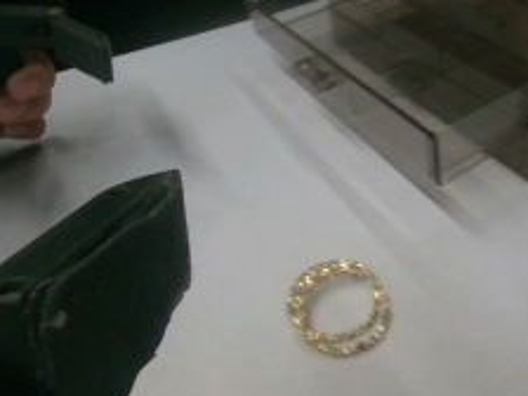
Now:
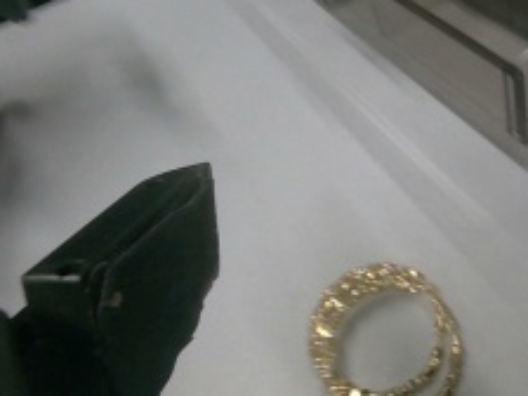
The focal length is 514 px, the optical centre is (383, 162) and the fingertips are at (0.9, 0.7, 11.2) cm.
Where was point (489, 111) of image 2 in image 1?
[417, 164]
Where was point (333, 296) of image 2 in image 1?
[307, 277]
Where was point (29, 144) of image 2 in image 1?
[66, 171]
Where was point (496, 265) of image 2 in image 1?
[416, 265]
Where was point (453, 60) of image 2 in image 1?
[398, 129]
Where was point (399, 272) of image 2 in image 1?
[352, 265]
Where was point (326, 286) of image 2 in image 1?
[301, 272]
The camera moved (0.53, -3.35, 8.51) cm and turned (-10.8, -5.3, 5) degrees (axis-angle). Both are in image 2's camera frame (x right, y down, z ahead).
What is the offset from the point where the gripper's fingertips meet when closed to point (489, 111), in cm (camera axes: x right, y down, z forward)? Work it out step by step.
In image 1: (417, 164)
Lens distortion: small
Corrected for the turn = (417, 164) rotated by (10.8, 5.3, -5) degrees = (462, 60)
Parallax in y = 60 - 111 = -51 px
Pixels from centre = 60 - 162 = -102 px
Depth = (focal length · move down - pixels from centre · move ahead) / parallax = (514 · (-3.35) - (-102) · 8.51) / (-51) = (-1721.9 - (-868.02)) / (-51) = -853.88 / (-51) = 16.7 cm
Right of the camera = (x - centre x) · depth / focal length = (489 - 383) · 16.7 / 514 = 3.4 cm
Down from the camera = (y - centre y) · depth / focal length = (111 - 162) · 16.7 / 514 = -1.7 cm
From the fingertips = (right, down, depth) - fingertips = (3.4, -1.7, 16.7) - (0.9, 0.7, 11.2) = (2.5, -2.4, 5.5) cm
If I closed now, would that point be between the fingertips? no
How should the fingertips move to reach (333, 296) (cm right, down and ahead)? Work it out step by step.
In image 1: (307, 277)
Lens distortion: small
Corrected for the turn = (307, 277) rotated by (10.8, 5.3, -5) degrees = (362, 182)
Parallax in y = 182 - 296 = -114 px
Pixels from centre = 182 - 162 = 20 px
Depth = (focal length · move down - pixels from centre · move ahead) / parallax = (514 · (-3.35) - 20 · 8.51) / (-114) = (-1721.9 - 170.2) / (-114) = -1892.1 / (-114) = 16.6 cm
Right of the camera = (x - centre x) · depth / focal length = (333 - 383) · 16.6 / 514 = -1.6 cm
Down from the camera = (y - centre y) · depth / focal length = (296 - 162) · 16.6 / 514 = 4.3 cm
From the fingertips = (right, down, depth) - fingertips = (-1.6, 4.3, 16.6) - (0.9, 0.7, 11.2) = (-2.5, 3.6, 5.4) cm
If I closed now, would that point be between the fingertips? no
